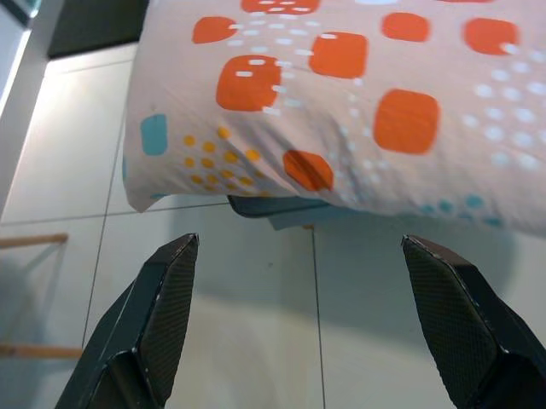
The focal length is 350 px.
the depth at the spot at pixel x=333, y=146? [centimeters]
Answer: ~29.7 centimeters.
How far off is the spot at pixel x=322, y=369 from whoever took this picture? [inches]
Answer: ~27.3 inches.
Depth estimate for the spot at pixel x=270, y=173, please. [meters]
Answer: ~0.324 meters.
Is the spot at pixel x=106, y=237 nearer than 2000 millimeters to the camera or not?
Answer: Yep.
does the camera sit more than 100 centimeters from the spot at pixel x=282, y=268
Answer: Nope.
